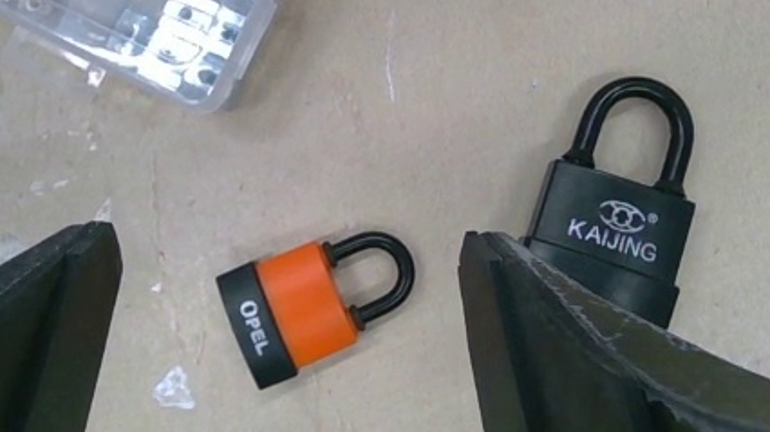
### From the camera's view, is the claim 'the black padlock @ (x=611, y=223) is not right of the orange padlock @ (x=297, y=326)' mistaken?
yes

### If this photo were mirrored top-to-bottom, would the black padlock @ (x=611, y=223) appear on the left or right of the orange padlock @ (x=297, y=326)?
right

